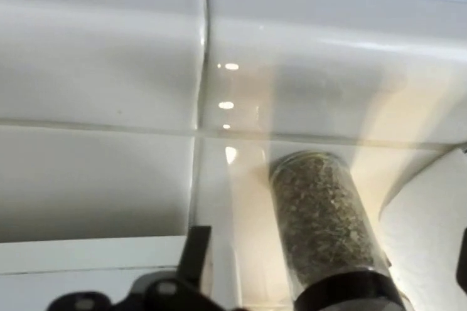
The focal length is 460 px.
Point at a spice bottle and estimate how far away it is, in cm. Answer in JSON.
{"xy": [347, 301], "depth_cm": 17.9}
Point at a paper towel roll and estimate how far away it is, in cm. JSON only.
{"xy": [447, 201], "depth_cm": 23.2}
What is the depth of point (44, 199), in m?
0.24
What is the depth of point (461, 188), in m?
0.23
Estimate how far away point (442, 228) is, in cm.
23.3
